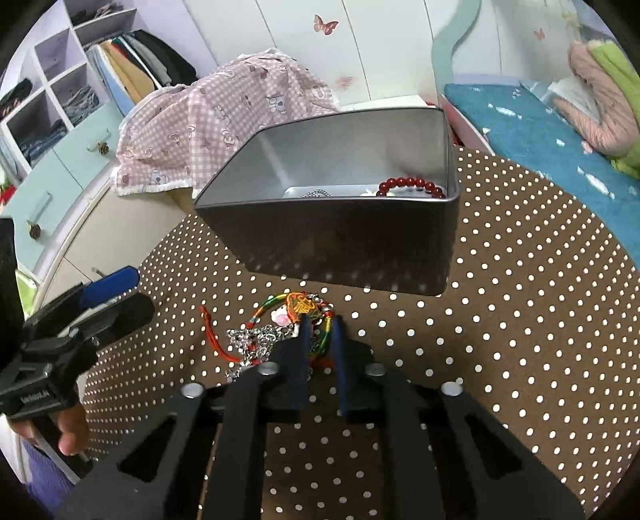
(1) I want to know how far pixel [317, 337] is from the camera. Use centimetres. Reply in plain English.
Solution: The range from the camera to pixel [317, 337] is 13.0cm.
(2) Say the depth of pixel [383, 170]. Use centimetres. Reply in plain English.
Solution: From the viewpoint of this photo, pixel [383, 170] is 17.5cm away.
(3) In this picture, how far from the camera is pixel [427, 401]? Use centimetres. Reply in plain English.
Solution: From the viewpoint of this photo, pixel [427, 401] is 6.4cm away.
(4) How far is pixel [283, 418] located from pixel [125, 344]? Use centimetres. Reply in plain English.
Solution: The distance of pixel [283, 418] from pixel [125, 344] is about 22.4cm.
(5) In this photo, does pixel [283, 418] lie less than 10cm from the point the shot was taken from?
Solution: yes
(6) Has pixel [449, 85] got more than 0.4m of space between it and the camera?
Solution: yes
